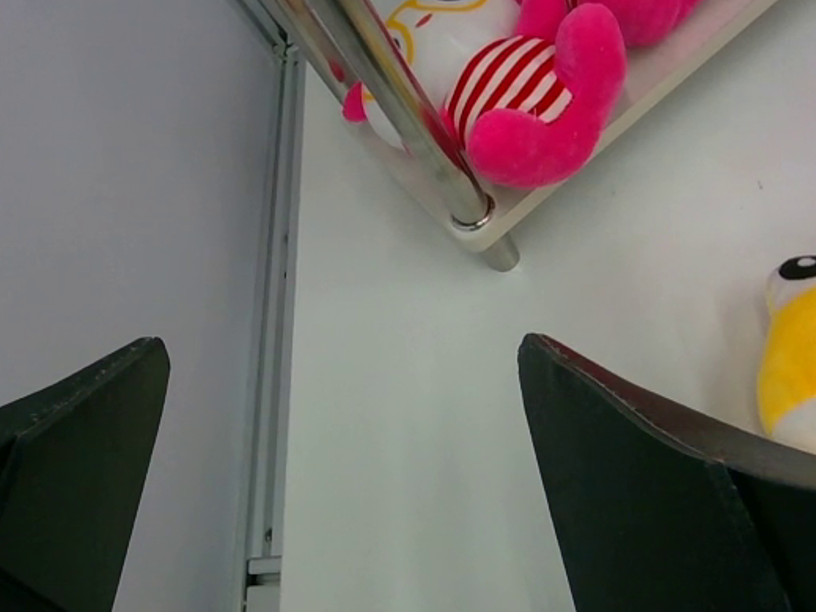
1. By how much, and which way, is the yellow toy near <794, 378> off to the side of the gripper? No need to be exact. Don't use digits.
right eight inches
